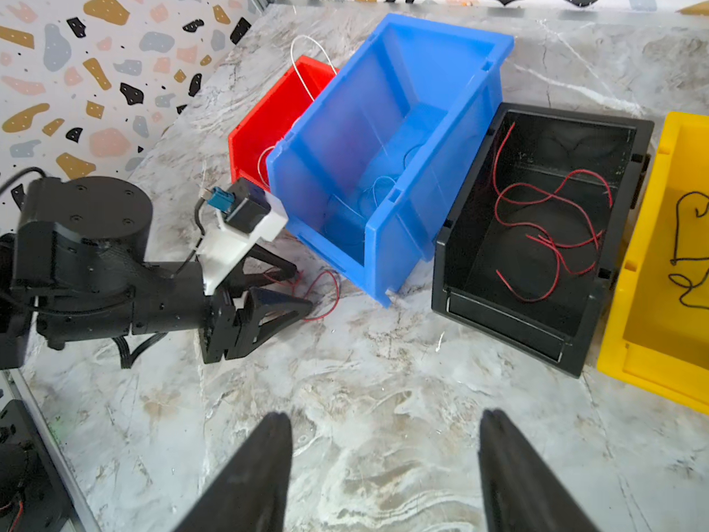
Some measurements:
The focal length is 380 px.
**Question:** The blue bin near 369,165 within 0.5 m of the fingers' ends? Return a boolean.
**Answer:** True

**Question:** To get my fingers lined up with the black bin near 557,141, which way and how far do I move sideways, in metres? Roughly is fine.
**Answer:** Right 0.15 m.

**Question:** Tell me whether the jaws would still fall short of the black bin near 557,141 once pushed 0.14 m along their axis. Return a boolean.
**Answer:** True

